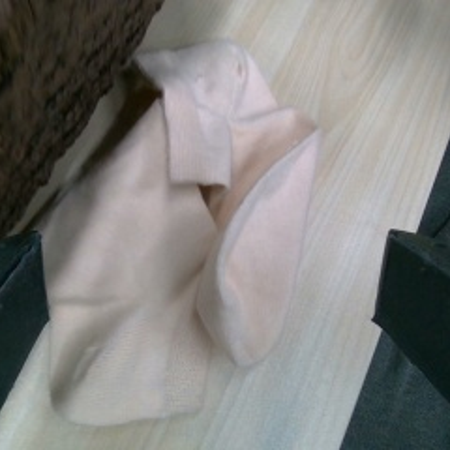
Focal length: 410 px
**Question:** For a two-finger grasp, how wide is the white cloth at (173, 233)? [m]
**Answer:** 0.112

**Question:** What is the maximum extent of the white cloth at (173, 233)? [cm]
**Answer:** 17.2

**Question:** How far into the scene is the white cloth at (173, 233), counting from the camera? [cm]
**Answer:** 18.6

